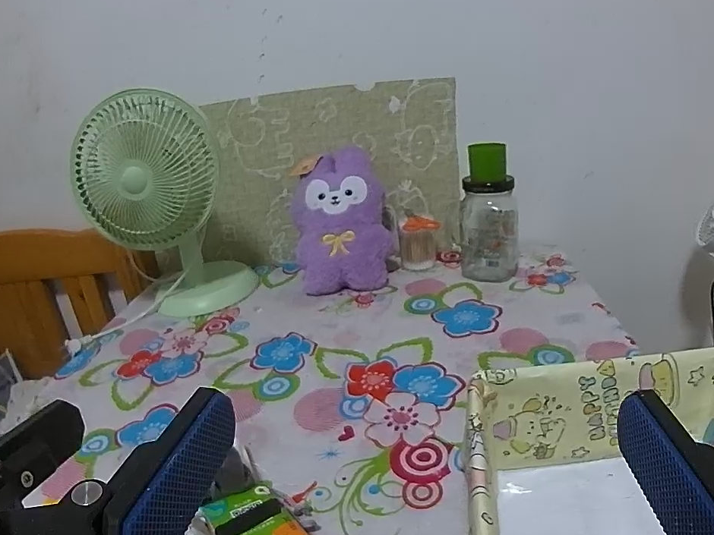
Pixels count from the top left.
Input: Which side of the purple plush toy would I tap, left or right as seen in the image, to move it closer to the green cap at (489, 156)?
Output: left
Input: In the camera image, is it false that the green cap at (489, 156) isn't on the purple plush toy's left?
Output: no
